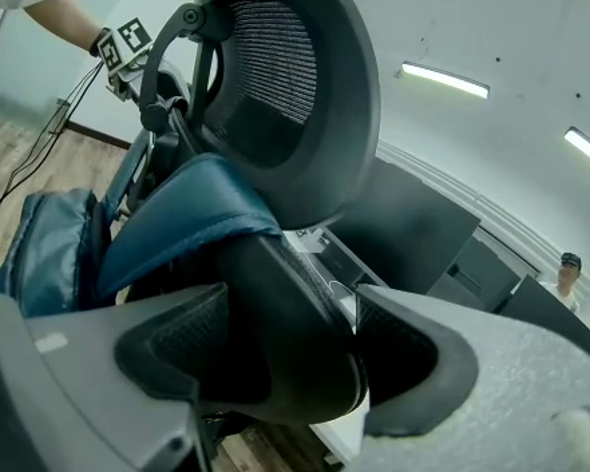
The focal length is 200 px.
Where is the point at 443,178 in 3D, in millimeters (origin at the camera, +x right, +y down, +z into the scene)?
(2059, -698, 2354)

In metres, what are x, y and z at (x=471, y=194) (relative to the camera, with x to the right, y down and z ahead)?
(2.290, -0.416, 2.111)

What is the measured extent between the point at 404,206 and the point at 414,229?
2.91 inches

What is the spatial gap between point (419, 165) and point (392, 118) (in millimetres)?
868

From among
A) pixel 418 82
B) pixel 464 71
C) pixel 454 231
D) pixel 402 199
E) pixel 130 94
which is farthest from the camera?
pixel 418 82

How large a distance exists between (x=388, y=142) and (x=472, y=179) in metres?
1.367

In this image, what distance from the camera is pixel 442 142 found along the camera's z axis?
2292mm

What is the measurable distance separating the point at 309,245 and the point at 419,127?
2873 mm

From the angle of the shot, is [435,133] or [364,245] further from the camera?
[435,133]

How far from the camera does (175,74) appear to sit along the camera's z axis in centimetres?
27.7

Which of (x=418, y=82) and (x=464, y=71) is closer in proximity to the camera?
(x=464, y=71)

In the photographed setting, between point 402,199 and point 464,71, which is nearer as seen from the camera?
point 402,199

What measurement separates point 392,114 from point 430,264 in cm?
313.1

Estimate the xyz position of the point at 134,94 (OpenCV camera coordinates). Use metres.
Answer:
(-0.278, -0.225, 0.231)

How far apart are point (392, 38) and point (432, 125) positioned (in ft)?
4.591

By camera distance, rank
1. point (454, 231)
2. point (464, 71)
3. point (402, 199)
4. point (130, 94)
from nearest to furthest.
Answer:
point (130, 94)
point (454, 231)
point (402, 199)
point (464, 71)

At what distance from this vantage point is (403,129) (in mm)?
2595

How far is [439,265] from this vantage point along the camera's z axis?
48.1 cm

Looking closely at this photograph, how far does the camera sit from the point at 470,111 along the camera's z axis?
1936 millimetres

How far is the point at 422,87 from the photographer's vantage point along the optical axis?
2.197 m

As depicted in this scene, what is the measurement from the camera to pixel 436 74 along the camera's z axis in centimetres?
154.4

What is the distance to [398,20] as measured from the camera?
1477 millimetres

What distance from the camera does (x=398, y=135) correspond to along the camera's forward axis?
8.778ft
